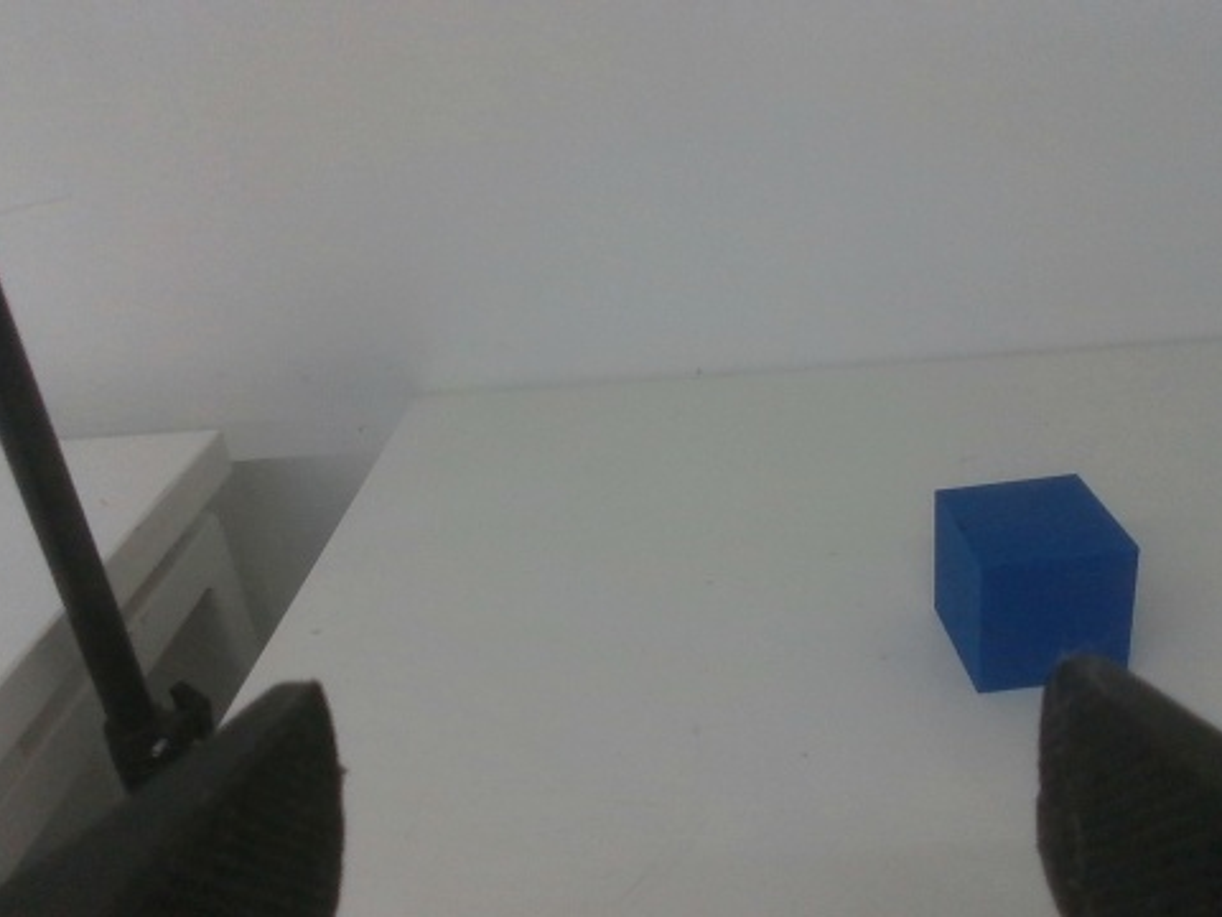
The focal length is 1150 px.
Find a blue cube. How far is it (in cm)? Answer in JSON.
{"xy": [1032, 546], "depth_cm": 36.8}
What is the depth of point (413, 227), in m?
0.620
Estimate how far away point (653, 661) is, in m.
0.423
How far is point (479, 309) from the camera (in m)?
0.640
